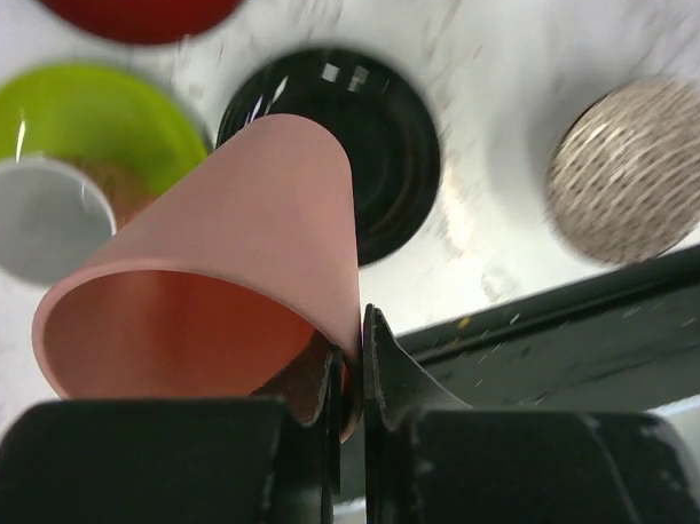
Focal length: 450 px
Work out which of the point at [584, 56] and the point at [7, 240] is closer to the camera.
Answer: point at [7, 240]
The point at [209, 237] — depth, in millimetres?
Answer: 107
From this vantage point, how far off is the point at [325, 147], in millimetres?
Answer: 198
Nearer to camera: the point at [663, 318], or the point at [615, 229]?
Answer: point at [615, 229]
